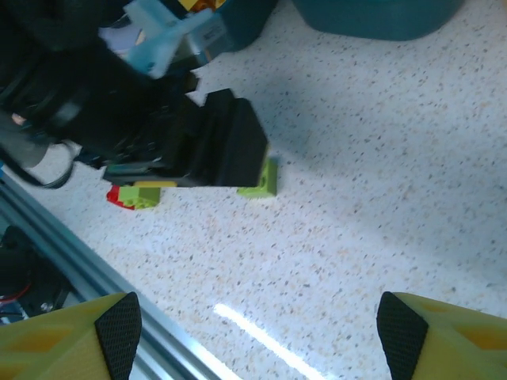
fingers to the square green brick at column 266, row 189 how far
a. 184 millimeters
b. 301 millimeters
a
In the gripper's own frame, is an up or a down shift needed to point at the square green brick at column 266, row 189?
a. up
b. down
b
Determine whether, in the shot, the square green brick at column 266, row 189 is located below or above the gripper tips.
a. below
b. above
b
